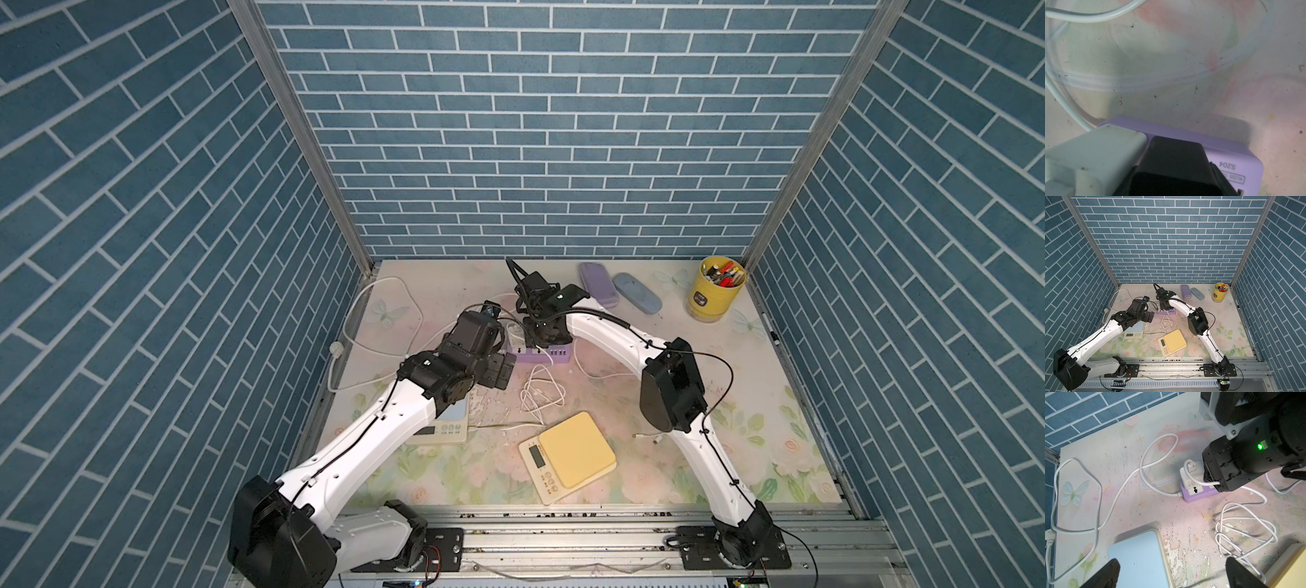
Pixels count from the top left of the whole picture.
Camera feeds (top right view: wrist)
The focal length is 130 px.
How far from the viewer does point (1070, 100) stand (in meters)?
0.15

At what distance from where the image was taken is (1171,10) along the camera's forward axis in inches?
5.44

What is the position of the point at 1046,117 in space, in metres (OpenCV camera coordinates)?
(-0.165, 0.022, 0.157)

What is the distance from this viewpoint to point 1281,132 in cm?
14.0

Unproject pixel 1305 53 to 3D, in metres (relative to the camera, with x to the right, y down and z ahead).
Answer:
(0.131, -0.042, 0.133)

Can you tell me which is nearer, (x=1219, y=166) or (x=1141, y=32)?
(x=1219, y=166)

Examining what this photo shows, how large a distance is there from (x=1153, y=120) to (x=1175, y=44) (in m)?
0.08

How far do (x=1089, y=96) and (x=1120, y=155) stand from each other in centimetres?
10.4

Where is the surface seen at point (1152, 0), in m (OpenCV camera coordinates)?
(-0.025, -0.100, 0.139)

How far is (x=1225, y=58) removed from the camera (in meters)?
0.14

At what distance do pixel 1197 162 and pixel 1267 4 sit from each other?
0.518ft

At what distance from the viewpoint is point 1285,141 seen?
5.52 inches

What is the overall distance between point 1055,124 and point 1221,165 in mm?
198

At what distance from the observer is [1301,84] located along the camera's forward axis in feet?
0.44

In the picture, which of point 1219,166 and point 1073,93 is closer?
point 1219,166

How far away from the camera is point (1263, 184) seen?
14.5 cm

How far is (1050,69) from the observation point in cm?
15.2

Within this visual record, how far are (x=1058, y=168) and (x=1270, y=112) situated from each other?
0.18 m

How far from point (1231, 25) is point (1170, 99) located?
0.10 metres

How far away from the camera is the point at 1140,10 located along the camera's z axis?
0.14 meters

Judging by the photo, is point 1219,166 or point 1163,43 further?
point 1163,43
